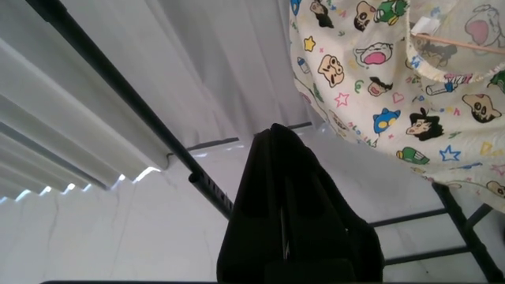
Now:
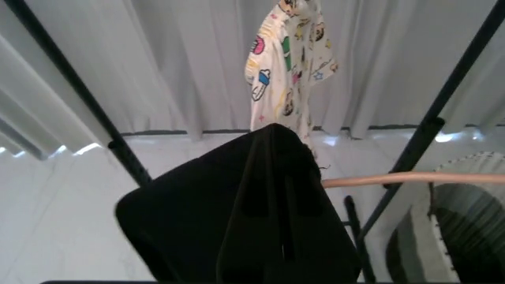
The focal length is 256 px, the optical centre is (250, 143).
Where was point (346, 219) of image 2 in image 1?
[441, 206]
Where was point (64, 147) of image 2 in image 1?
[123, 176]
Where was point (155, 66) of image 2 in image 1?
[197, 78]
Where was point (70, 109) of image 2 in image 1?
[123, 138]
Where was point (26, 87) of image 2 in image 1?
[81, 125]
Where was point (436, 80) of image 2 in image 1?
out of view
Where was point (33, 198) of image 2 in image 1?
[107, 229]
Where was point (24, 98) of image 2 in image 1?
[81, 136]
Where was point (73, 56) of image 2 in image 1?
hidden
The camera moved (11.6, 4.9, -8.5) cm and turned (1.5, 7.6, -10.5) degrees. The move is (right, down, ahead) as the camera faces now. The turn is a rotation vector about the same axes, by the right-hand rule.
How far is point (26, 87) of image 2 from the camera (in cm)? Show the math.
In image 1: (81, 125)
Lens distortion: small
With the camera's turn undone = (81, 125) rotated by (-1.5, -7.6, 10.5) degrees = (35, 93)
Disparity in x = 35 - 26 = 9 px, too small to triangulate
Depth by eye ≈ 117.7 cm
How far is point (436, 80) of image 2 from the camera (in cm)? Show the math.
In image 1: out of view, so can't triangulate
Depth by eye ≈ 119.7 cm
